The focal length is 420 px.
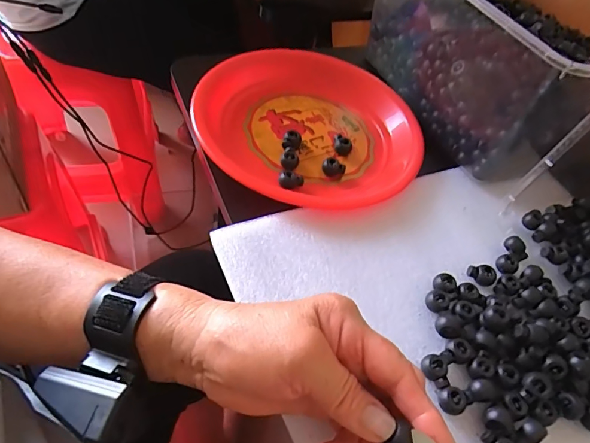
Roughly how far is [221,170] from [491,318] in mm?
241

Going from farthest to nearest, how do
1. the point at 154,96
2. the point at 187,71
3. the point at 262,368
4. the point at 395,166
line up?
1. the point at 154,96
2. the point at 187,71
3. the point at 395,166
4. the point at 262,368

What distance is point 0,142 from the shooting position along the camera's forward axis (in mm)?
531

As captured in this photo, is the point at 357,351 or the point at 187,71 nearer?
the point at 357,351

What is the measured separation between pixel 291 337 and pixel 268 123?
0.27 m

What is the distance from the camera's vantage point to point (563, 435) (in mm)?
284

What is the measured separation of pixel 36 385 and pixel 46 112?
1243mm

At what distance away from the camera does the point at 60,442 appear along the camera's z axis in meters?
0.27

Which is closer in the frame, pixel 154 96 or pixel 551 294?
pixel 551 294

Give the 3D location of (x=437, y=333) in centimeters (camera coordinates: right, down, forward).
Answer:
(10.7, 8.4, 31.4)

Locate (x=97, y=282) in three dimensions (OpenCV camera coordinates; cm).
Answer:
(-12.4, 3.8, 26.3)

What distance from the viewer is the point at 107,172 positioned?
103.9 cm

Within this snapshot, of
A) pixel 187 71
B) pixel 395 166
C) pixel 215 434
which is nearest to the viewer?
pixel 395 166

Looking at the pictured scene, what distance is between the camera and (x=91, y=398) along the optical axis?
227mm

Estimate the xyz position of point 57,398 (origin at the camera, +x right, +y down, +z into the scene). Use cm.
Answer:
(-13.4, 10.0, 23.6)

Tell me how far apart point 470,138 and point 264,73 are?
23.3 cm

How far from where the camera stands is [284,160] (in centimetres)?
39.7

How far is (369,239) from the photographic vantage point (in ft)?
1.18

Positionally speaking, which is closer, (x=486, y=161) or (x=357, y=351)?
(x=357, y=351)

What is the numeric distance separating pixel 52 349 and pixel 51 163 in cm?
68.3

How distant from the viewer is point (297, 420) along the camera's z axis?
25.3 centimetres

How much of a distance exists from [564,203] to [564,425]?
0.21 m

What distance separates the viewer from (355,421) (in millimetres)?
215
